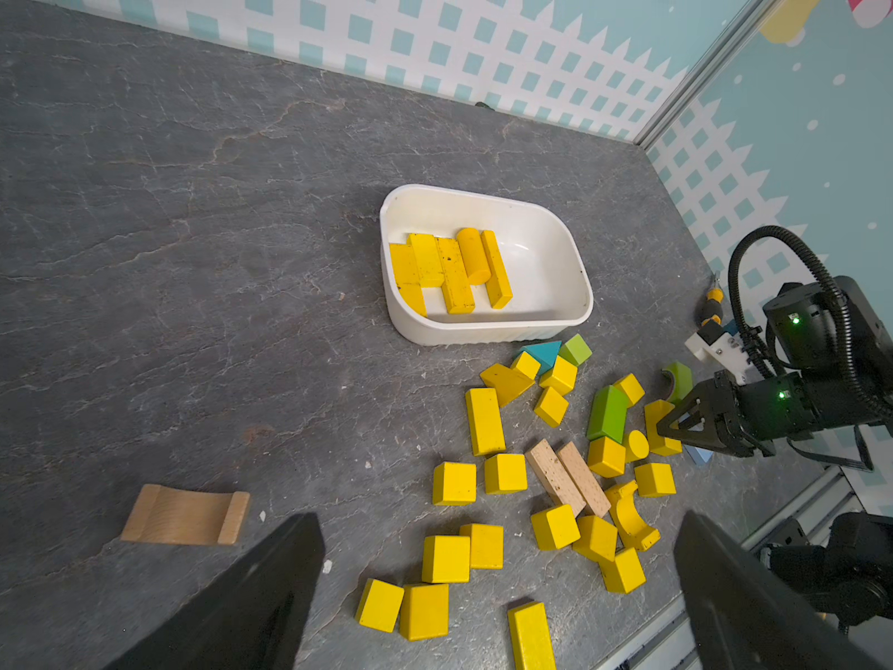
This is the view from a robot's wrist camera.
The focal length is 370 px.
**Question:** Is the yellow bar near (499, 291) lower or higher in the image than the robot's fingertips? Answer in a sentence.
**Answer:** The yellow bar near (499, 291) is higher in the image.

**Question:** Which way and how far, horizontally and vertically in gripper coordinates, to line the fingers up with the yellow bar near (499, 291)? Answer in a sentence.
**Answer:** To line the gripper up with the yellow bar near (499, 291) in its own frame, it should move 0.7 cm right and 7.7 cm down.

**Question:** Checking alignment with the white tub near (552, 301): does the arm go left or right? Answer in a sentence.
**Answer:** The answer is right.

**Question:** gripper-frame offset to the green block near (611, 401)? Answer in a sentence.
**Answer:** You'd move 13.9 cm right, 18.5 cm down and 29.5 cm forward.

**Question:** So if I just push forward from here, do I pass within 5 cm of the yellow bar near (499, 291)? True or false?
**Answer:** False.

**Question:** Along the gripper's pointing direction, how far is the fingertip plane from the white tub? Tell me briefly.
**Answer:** Roughly 39.9 cm.

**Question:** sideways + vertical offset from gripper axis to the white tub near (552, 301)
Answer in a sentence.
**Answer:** The alignment correction needed for the white tub near (552, 301) in the gripper's frame is 7.8 cm right and 11.0 cm down.

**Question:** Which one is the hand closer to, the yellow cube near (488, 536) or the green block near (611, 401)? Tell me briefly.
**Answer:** closer: the yellow cube

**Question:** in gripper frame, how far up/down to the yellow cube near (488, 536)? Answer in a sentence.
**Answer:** It's 20.0 cm down in the gripper's frame.

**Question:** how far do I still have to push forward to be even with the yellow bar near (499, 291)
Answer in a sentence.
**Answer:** The yellow bar near (499, 291) is 34.7 cm ahead.

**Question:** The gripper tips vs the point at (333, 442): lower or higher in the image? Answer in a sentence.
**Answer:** In the image, the gripper tips appear lower than the point at (333, 442).

